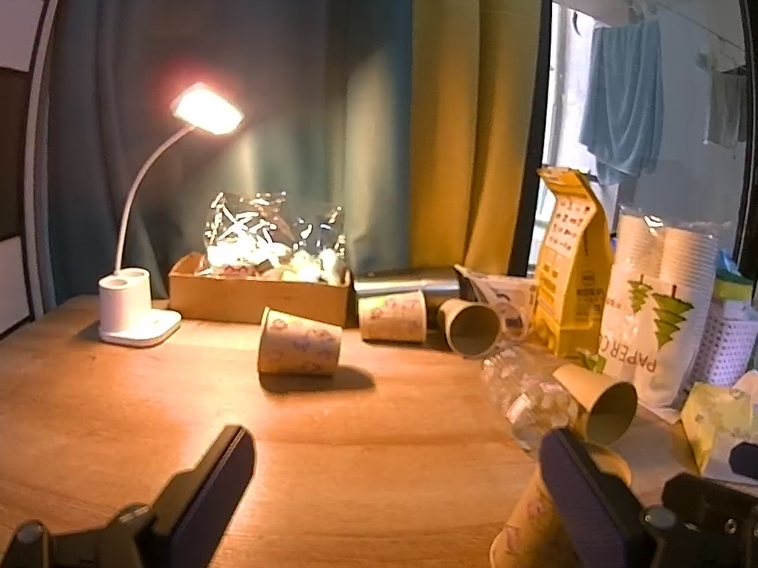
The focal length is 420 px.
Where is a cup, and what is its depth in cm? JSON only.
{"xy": [293, 345], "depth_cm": 40.5}
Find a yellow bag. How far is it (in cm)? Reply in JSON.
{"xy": [573, 266], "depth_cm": 50.9}
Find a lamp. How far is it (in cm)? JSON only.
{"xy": [128, 317], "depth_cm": 44.6}
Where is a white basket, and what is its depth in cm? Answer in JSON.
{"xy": [727, 345], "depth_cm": 39.3}
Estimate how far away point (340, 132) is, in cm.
59.9
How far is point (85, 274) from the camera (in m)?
0.554
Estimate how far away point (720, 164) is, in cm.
146.9
